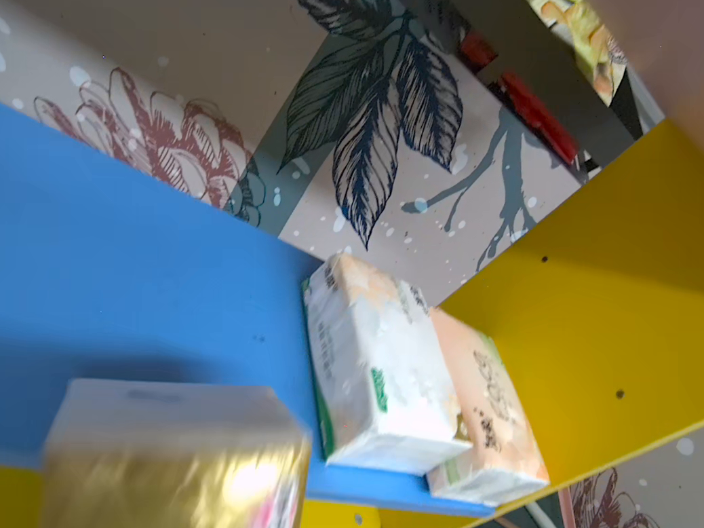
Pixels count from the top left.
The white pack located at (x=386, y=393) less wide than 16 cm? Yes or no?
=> yes
